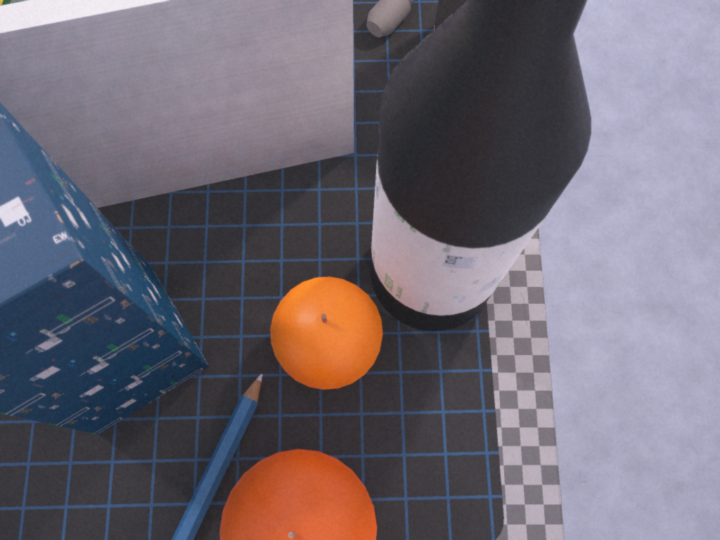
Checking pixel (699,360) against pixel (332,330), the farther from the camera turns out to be pixel (699,360).
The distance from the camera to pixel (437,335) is 0.42 m.
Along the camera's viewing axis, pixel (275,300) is 0.42 m out.
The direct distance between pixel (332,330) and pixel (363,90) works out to 0.19 m.
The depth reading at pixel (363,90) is 0.47 m.
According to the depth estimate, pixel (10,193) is 0.23 m from the camera.
